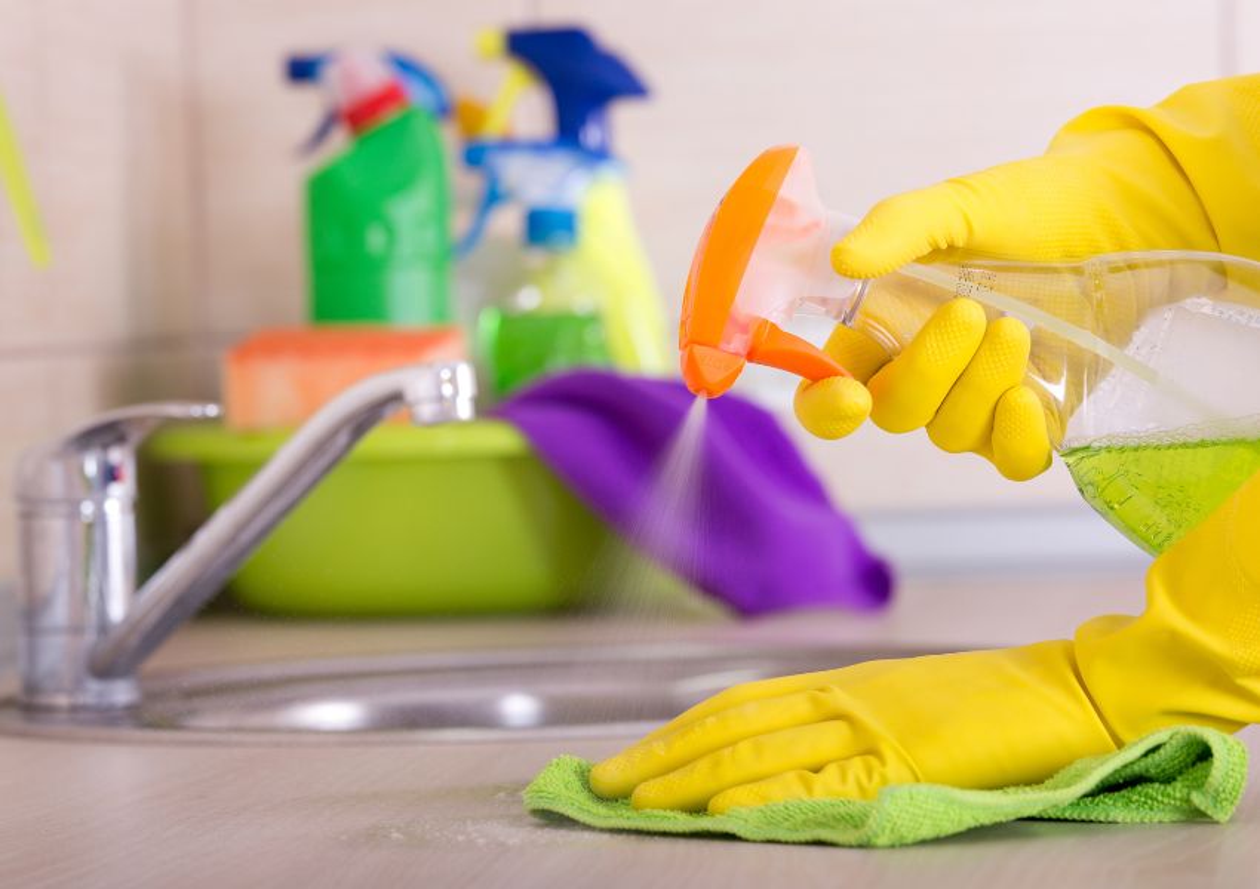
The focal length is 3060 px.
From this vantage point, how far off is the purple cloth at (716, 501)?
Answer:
71.5in, roughly.
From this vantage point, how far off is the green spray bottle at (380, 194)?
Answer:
76.4in, roughly.
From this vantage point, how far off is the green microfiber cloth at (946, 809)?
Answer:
47.1in, roughly.
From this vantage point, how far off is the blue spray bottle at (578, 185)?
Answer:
77.6in, roughly.
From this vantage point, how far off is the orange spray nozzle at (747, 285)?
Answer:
47.3in, roughly.
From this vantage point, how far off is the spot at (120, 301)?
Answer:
74.8in, roughly.
